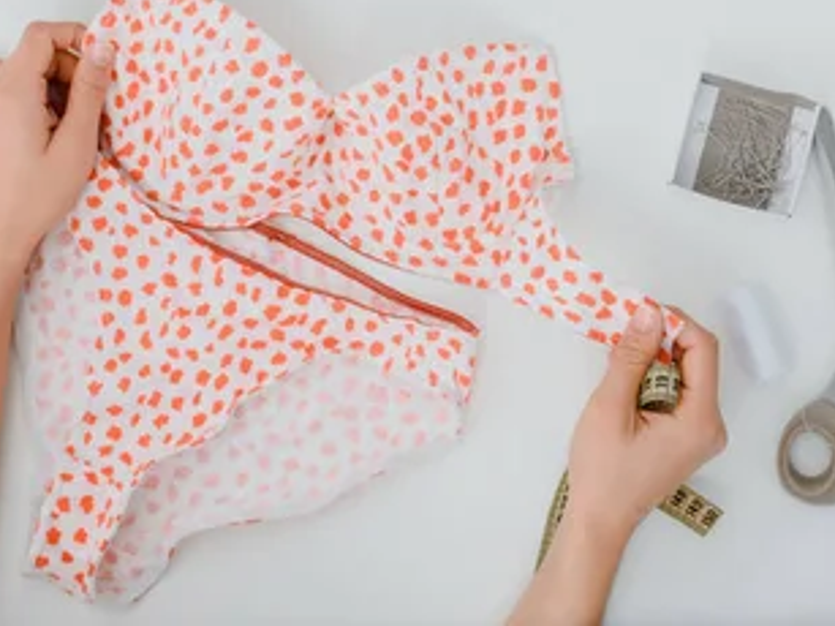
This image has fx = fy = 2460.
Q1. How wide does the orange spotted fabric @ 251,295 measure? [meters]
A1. Side to side, the width of the orange spotted fabric @ 251,295 is about 0.263 m.

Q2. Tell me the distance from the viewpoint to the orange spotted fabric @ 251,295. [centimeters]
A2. The estimated depth of the orange spotted fabric @ 251,295 from the camera is 121.7 cm.

